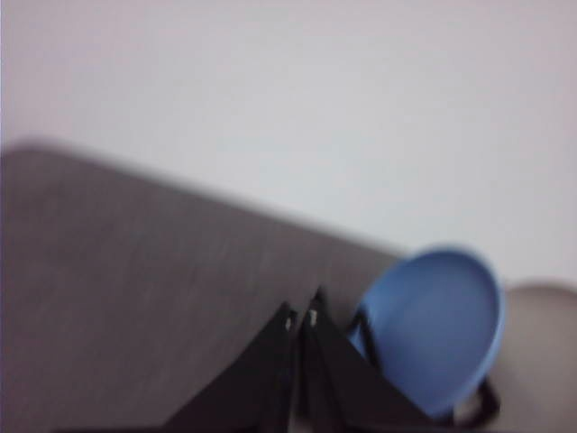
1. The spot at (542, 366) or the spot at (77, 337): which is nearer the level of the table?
The spot at (77, 337)
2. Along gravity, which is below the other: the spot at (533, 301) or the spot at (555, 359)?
The spot at (555, 359)
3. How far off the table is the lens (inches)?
Approximately 12.7in
